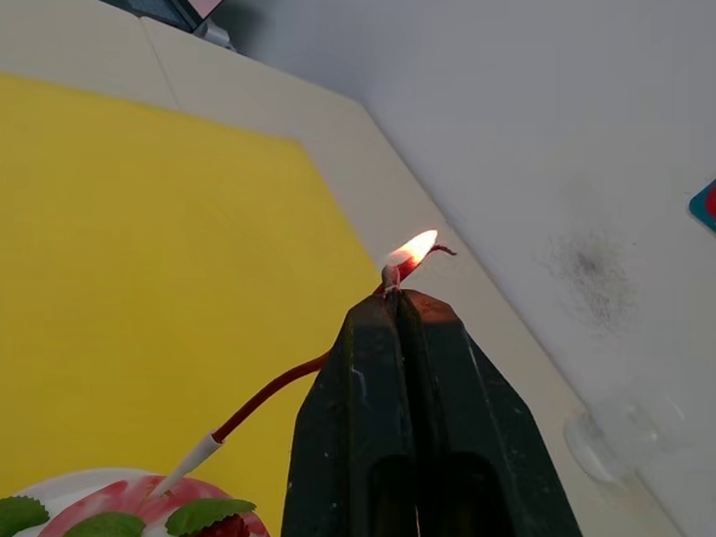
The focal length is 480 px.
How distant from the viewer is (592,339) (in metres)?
0.660

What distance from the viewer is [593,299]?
660mm

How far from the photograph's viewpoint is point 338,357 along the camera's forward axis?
0.245 feet

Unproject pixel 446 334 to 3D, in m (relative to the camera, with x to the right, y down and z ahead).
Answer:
(0.014, 0.010, 0.074)

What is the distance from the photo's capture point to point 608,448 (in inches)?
22.51

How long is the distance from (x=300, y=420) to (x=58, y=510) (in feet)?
0.501

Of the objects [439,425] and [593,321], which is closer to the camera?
[439,425]

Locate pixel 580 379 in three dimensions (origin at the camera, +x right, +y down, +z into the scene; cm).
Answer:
(31.2, 15.6, 66.8)

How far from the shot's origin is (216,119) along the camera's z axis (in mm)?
466

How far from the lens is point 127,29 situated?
0.468m

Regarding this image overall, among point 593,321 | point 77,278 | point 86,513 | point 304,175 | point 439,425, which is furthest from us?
point 593,321

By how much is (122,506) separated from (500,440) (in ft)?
0.469

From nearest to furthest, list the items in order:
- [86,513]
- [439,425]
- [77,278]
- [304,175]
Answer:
1. [439,425]
2. [86,513]
3. [77,278]
4. [304,175]

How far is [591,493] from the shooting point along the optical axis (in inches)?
20.32

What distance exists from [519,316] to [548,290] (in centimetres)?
6.0

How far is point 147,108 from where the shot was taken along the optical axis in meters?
0.402

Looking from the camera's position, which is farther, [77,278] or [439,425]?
[77,278]

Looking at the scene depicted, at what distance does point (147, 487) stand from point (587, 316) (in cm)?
63.8

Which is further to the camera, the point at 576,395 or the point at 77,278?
the point at 576,395

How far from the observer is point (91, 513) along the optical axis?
5.99 inches

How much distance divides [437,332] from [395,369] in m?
0.010

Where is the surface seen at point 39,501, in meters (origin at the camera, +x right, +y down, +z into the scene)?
(-0.112, 0.082, 0.167)

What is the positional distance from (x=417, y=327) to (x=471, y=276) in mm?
588
